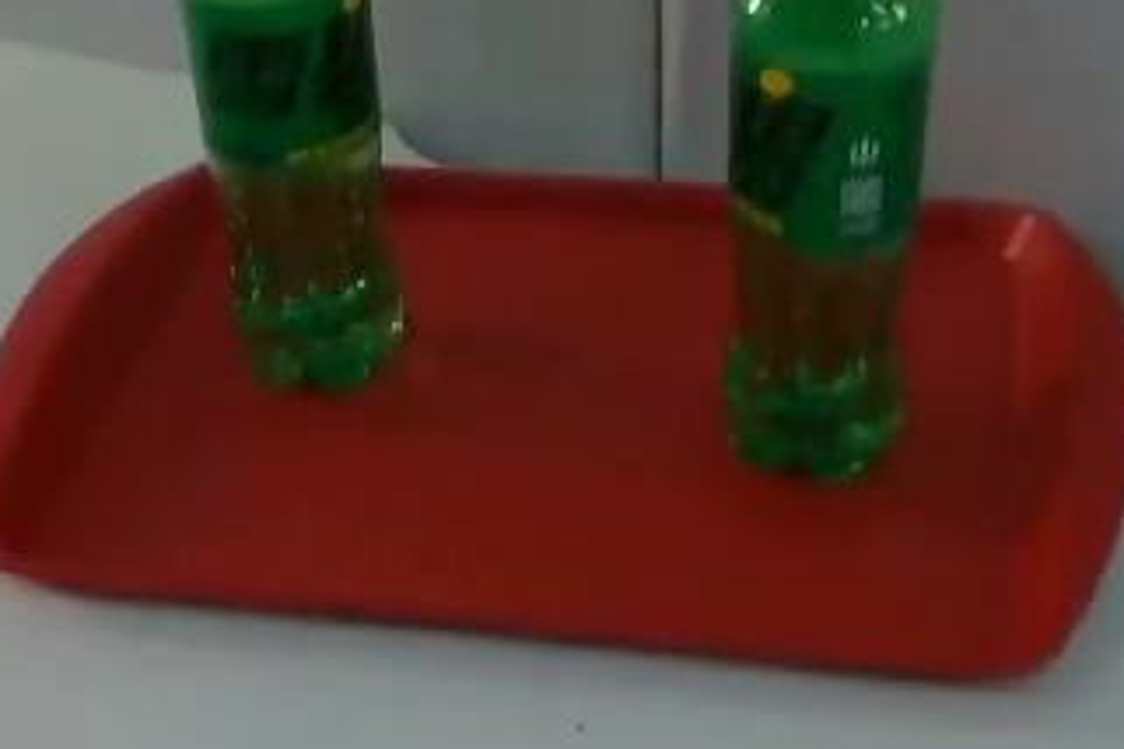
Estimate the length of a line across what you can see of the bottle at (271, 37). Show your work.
Physical span: about 5.7 cm
Edge pixels: (191, 46), (368, 27)
Span in the image = sqrt((368 - 191)^2 + (46 - 27)^2) = 178 px
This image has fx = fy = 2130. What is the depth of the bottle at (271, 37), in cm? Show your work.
Depth = focal length * physical span / span in the image = 2130 * 5.7 / 178 = 68.2 cm
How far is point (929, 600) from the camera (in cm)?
65.3
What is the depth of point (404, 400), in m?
0.754
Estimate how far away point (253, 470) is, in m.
0.727
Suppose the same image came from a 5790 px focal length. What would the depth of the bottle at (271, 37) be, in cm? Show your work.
Depth = focal length * physical span / span in the image = 5790 * 5.7 / 178 = 185.4 cm
